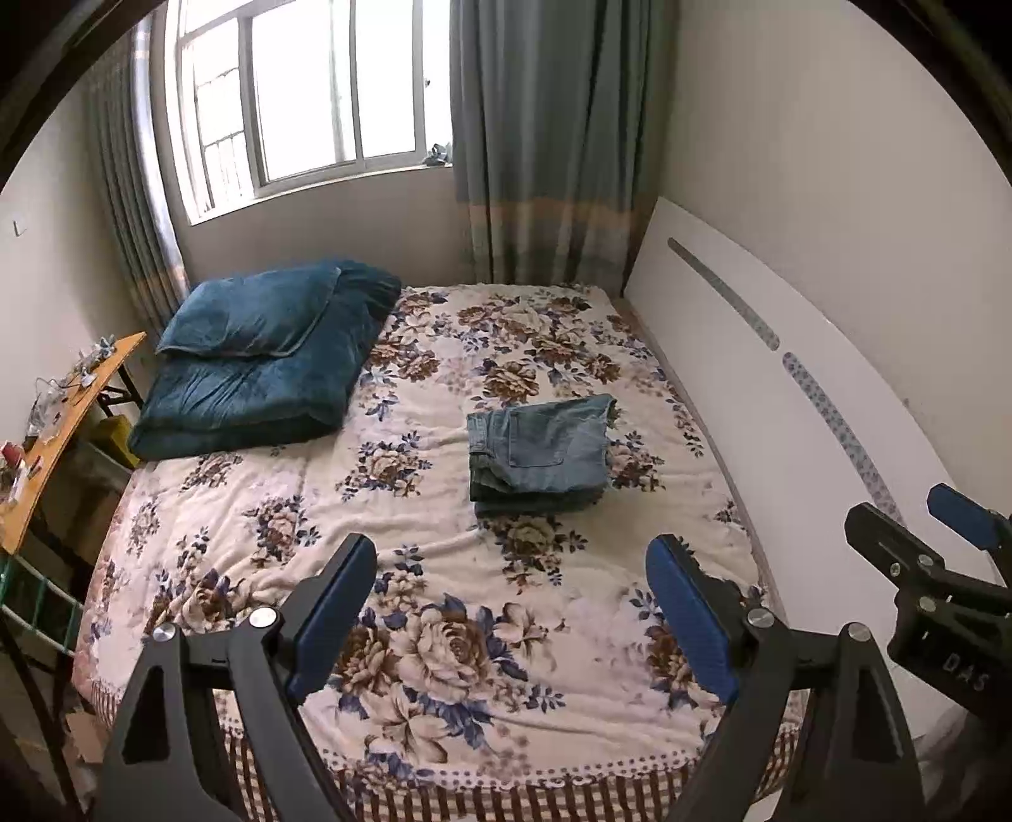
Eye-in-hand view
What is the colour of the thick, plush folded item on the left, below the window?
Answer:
Dark teal blue
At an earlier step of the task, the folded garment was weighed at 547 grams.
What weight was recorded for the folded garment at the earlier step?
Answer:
The recorded weight of the folded garment was 547 grams.
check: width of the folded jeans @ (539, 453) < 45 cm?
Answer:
yes
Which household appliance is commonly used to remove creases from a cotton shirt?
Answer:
A clothes iron
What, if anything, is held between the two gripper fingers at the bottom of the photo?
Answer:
Nothing
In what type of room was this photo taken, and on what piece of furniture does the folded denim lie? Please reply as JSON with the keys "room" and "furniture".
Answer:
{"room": "bedroom", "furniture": "bed"}
